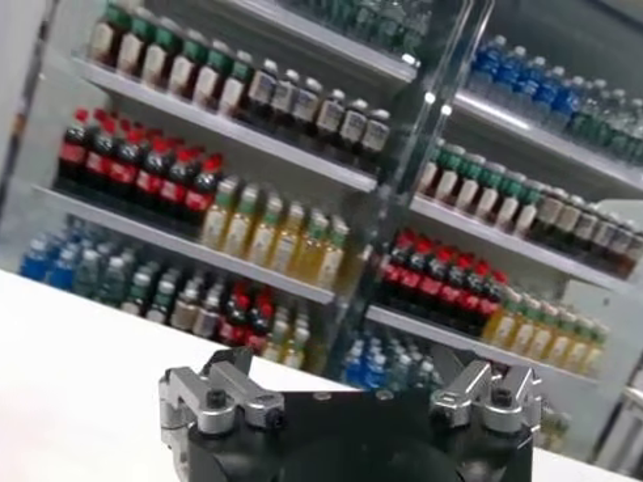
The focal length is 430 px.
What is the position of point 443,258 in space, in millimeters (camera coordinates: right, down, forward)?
(386, 56, 1371)

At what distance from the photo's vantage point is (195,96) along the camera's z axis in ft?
3.971

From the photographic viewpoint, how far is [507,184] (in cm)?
137.9

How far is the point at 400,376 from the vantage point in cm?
137.4

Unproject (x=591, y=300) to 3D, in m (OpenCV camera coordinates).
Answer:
(1.037, 0.229, 1.652)

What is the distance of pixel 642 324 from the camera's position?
1.402m

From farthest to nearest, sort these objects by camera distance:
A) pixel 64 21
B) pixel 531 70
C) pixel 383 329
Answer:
pixel 383 329 > pixel 531 70 > pixel 64 21

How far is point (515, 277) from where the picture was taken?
1.737 meters

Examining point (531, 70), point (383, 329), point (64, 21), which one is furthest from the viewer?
point (383, 329)

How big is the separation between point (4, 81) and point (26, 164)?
0.755 m

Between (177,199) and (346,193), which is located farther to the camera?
(346,193)

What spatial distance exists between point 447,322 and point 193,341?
1035 mm

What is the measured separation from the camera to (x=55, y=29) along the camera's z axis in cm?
105.9

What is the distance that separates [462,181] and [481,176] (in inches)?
2.54

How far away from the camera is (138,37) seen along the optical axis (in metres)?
1.168

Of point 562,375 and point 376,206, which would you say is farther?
point 562,375

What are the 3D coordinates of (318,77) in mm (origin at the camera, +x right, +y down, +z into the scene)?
(-9, -548, 1463)

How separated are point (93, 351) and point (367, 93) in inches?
49.86

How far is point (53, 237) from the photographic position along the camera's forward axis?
4.166ft

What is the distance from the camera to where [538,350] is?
4.719 ft

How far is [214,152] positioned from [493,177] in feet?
3.038

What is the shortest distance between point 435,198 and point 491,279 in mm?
328

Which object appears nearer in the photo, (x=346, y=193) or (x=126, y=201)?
(x=126, y=201)
